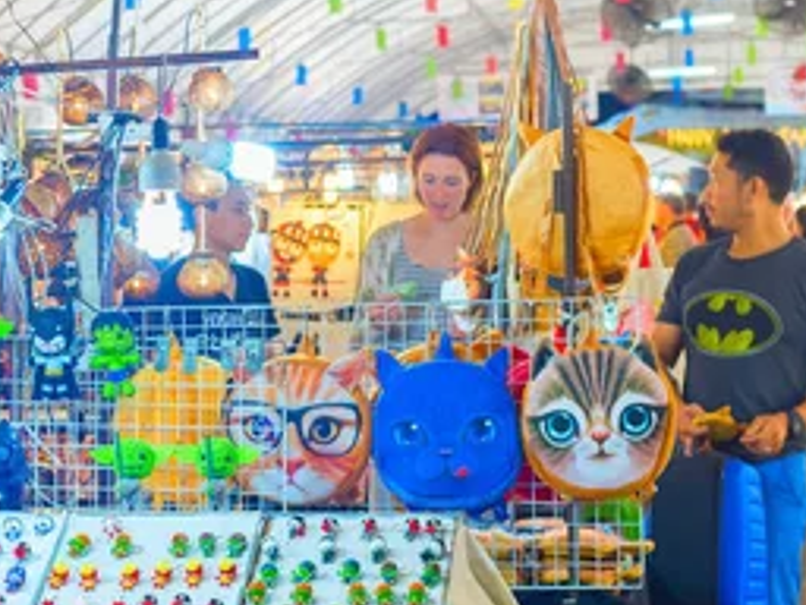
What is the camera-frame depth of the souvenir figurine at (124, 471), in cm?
439.1
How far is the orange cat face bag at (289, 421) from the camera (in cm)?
416.4
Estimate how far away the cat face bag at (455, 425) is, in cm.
401.6
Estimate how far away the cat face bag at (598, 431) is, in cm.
399.8
